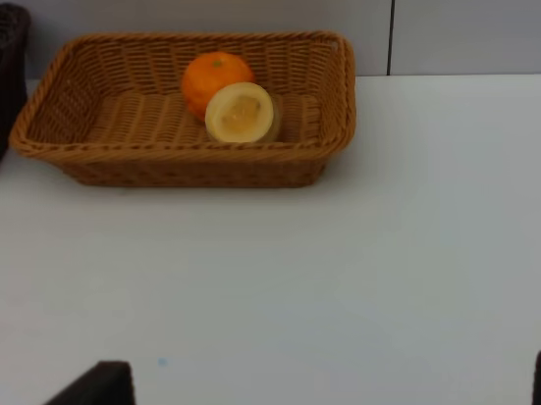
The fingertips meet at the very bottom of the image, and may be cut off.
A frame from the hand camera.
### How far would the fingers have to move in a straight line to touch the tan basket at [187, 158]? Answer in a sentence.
Distance is 379 mm.

